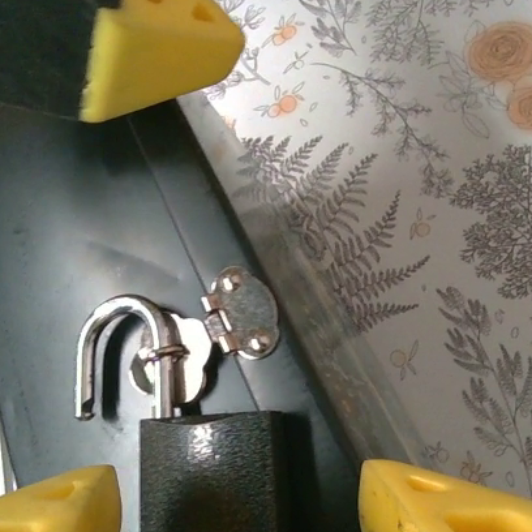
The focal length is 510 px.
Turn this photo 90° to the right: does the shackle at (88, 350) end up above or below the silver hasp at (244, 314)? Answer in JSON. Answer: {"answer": "above"}
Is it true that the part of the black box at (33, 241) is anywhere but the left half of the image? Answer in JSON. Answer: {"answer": "no"}
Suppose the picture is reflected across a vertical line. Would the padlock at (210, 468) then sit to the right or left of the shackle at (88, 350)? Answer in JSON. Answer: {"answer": "left"}
